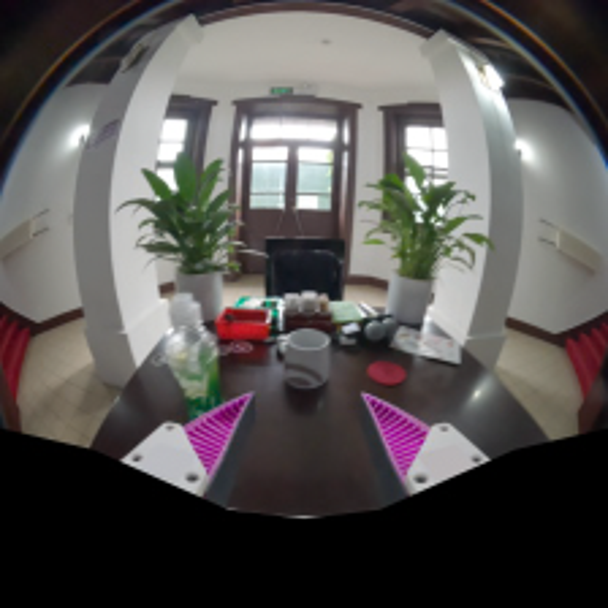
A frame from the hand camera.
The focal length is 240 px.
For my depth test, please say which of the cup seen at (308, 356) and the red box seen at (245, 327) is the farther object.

The red box.

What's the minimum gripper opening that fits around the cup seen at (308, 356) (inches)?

3 inches.

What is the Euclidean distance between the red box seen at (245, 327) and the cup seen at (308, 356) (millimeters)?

233 millimeters.

